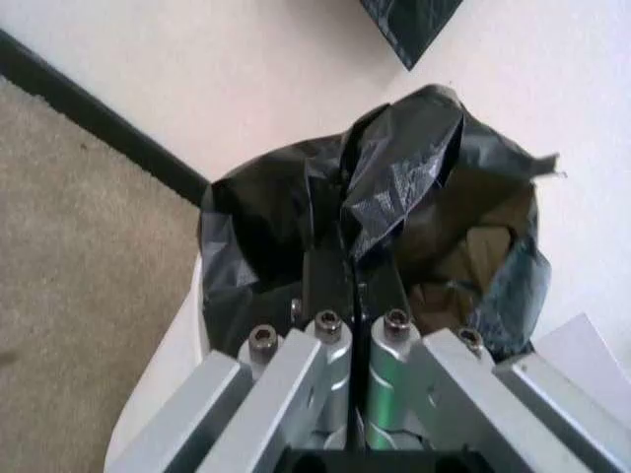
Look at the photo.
| depth of the garbage bag at (394, 188) | 114 millimeters |
| distance pixel (43, 175) to the garbage bag at (394, 188) | 537 millimeters |
| larger camera distance pixel (148, 196) or pixel (114, 446) | pixel (148, 196) |
| dist pixel (114, 446) to pixel (533, 127) | 771 millimeters |
| pixel (533, 127) distance from lens | 614 millimeters |
| camera range to pixel (184, 251) | 565 millimeters |
| pixel (43, 175) range from camera | 451 millimeters |
| Euclidean pixel (148, 196)–pixel (184, 251) | 98 millimeters |
